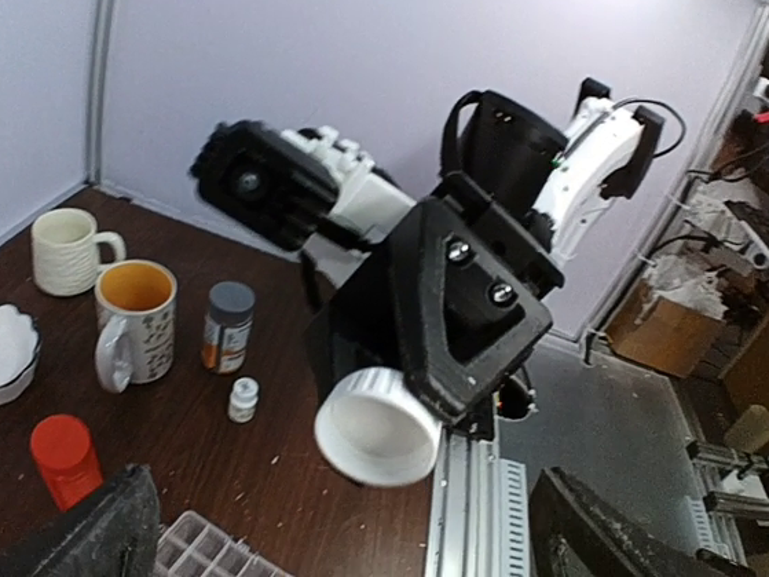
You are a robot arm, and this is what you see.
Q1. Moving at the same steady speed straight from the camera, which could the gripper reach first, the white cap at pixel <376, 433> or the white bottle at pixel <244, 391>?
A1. The white cap.

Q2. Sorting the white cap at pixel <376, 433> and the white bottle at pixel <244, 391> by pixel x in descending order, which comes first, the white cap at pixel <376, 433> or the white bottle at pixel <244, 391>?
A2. The white cap.

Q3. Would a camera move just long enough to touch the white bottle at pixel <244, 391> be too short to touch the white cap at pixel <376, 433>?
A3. No.

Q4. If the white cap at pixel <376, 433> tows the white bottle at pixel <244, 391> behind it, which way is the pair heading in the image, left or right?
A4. Right.

